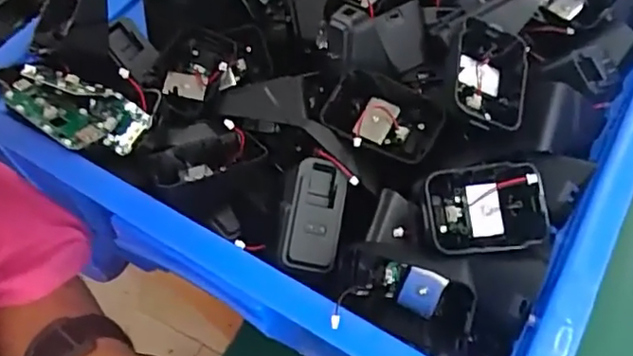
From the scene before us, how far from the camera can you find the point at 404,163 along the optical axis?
1.118ft

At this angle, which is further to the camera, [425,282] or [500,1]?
[500,1]

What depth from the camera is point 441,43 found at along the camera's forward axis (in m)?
0.383

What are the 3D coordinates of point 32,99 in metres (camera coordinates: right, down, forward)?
(-0.173, -0.048, 0.362)

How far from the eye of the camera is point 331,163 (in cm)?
34.0

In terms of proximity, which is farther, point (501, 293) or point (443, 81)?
point (443, 81)

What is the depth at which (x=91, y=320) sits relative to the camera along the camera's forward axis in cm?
35.5

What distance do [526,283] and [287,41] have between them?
268mm

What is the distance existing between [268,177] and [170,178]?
0.062 meters

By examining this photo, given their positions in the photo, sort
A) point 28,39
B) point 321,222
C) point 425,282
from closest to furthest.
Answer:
point 425,282
point 321,222
point 28,39

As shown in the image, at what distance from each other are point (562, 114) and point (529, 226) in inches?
2.93

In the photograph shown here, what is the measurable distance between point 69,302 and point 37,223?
5.4 cm

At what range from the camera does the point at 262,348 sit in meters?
0.427

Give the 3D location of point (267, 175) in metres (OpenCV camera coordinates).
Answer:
(-0.030, -0.001, 0.369)

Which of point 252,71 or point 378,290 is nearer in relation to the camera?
point 378,290

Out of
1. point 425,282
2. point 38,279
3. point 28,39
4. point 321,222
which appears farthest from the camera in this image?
point 28,39

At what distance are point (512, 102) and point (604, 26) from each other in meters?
0.133

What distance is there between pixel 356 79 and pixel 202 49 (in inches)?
4.86

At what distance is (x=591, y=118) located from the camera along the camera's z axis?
357mm

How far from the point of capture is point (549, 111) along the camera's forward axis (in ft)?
1.117

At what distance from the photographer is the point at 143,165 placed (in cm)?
36.9

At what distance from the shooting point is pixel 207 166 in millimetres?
371

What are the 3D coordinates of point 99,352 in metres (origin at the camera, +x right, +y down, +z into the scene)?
(-0.122, 0.098, 0.332)
